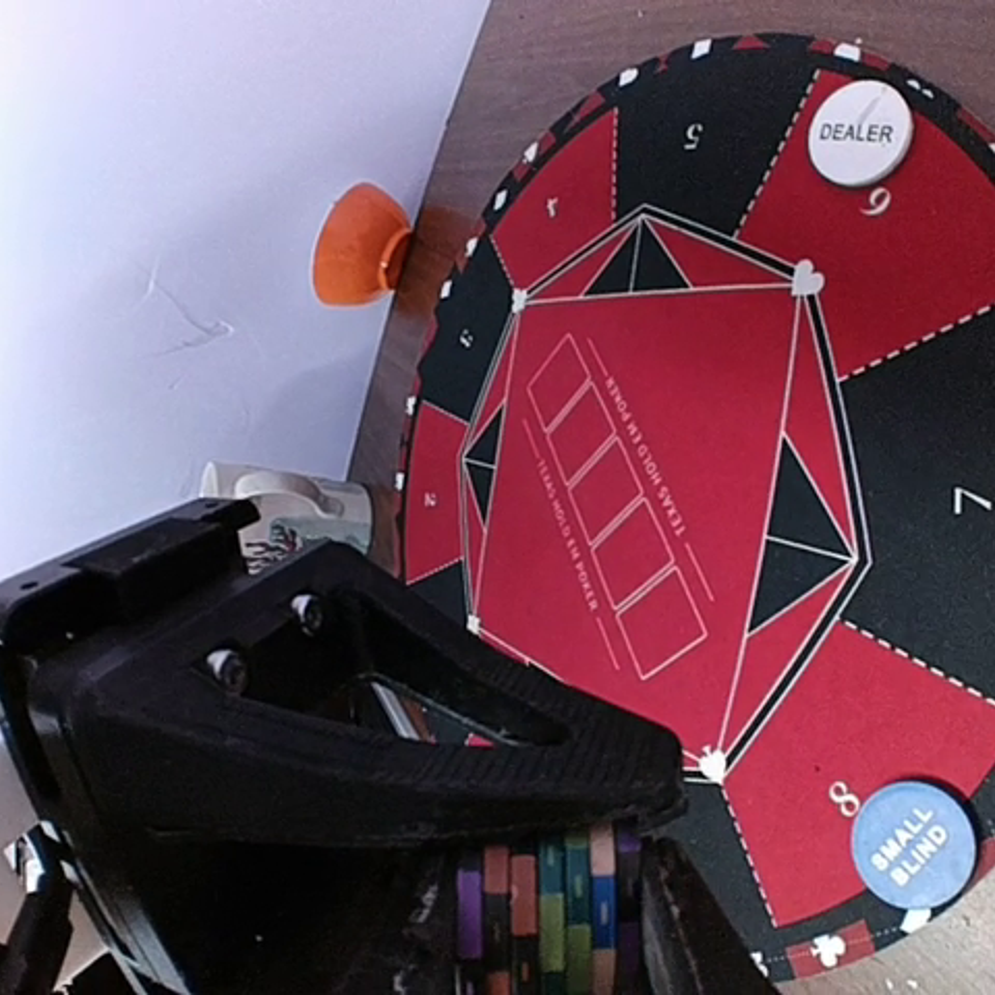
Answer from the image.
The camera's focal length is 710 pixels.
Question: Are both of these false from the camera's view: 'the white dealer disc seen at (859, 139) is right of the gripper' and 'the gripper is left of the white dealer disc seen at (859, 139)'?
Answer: no

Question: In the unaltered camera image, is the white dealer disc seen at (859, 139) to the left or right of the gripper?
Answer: right

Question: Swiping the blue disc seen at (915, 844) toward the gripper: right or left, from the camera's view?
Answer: left

